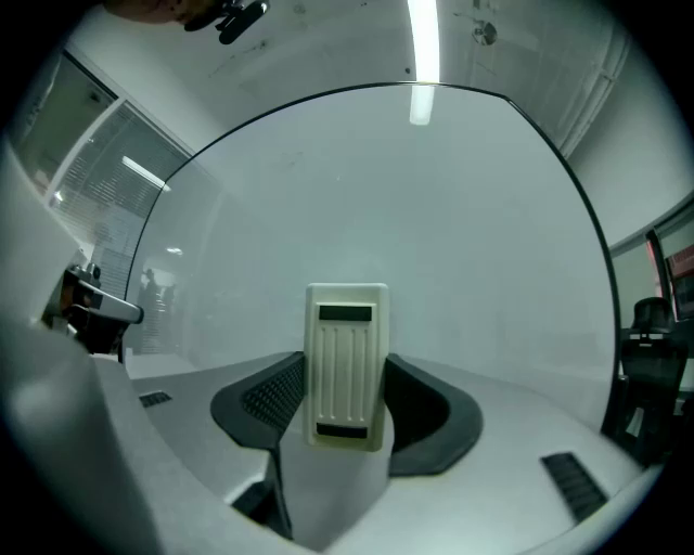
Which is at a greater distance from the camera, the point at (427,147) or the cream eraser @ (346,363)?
the point at (427,147)

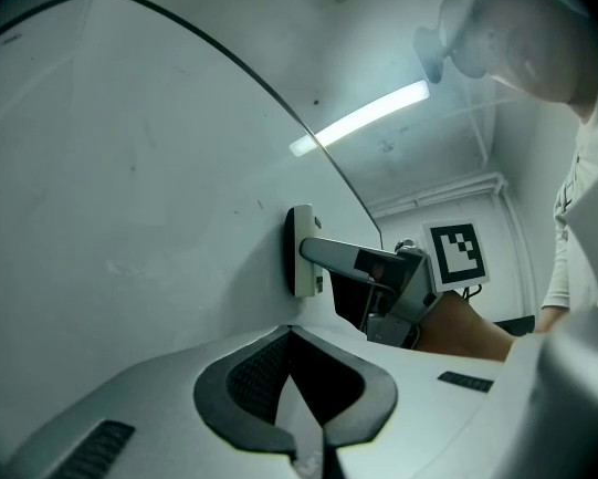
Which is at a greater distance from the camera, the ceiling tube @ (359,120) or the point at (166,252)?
the ceiling tube @ (359,120)

